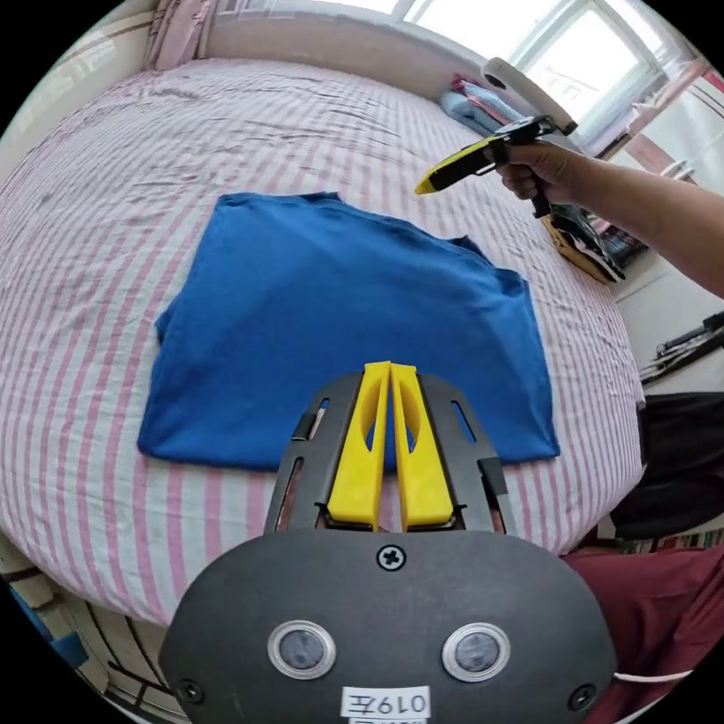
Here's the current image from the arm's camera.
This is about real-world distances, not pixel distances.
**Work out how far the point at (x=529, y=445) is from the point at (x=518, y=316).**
About 21.1 cm, straight-line.

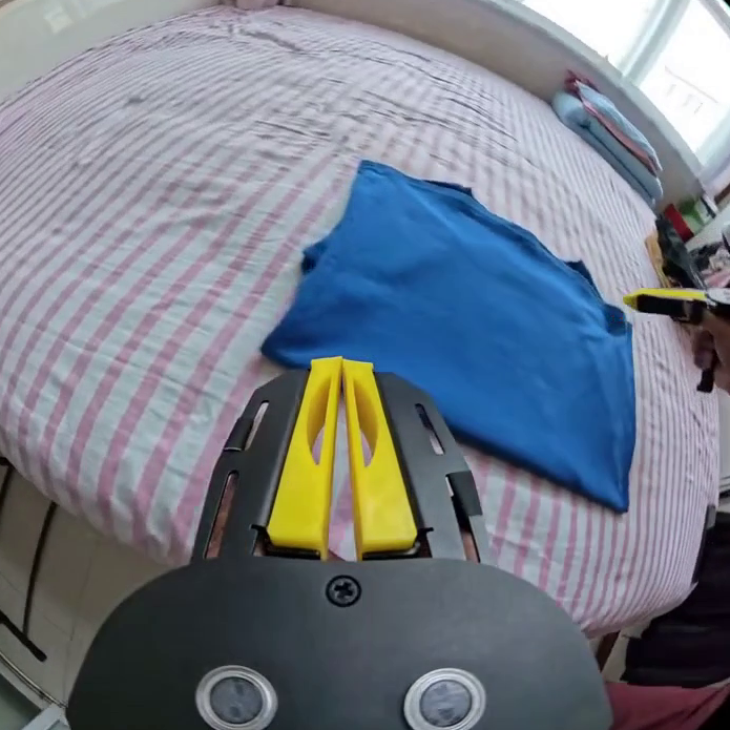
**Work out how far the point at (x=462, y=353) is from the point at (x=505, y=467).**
About 12.8 cm, straight-line.

